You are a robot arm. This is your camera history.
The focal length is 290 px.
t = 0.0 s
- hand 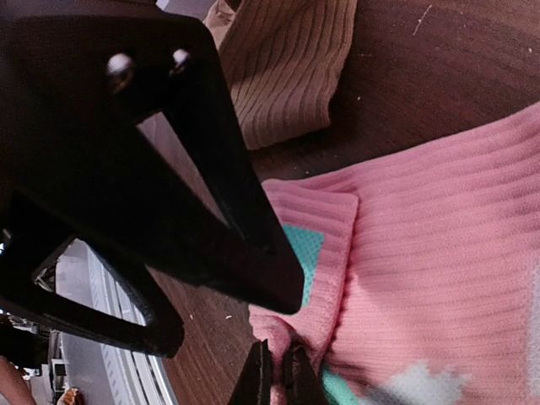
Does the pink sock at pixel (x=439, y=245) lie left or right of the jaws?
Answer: Right
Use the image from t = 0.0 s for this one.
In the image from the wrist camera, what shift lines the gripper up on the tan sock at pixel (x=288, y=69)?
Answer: Right: 0.4 cm; up: 9.3 cm
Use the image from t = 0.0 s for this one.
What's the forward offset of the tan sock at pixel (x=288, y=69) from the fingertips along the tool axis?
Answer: Approximately 6.9 cm
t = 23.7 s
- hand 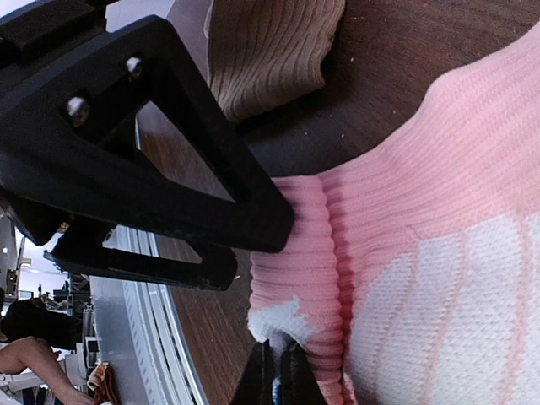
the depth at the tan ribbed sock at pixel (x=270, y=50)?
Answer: Approximately 12.3 cm
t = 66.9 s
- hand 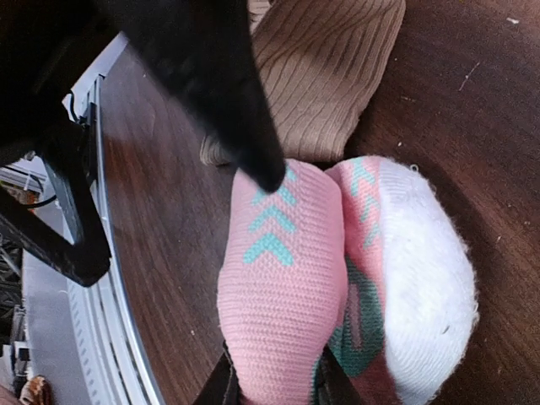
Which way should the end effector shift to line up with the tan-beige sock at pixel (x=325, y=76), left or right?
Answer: Right
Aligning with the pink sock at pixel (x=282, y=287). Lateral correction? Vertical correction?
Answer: Right: 0.1 cm; up: 3.9 cm
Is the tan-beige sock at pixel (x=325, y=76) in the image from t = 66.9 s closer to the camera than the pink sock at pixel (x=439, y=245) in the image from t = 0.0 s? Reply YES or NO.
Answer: NO
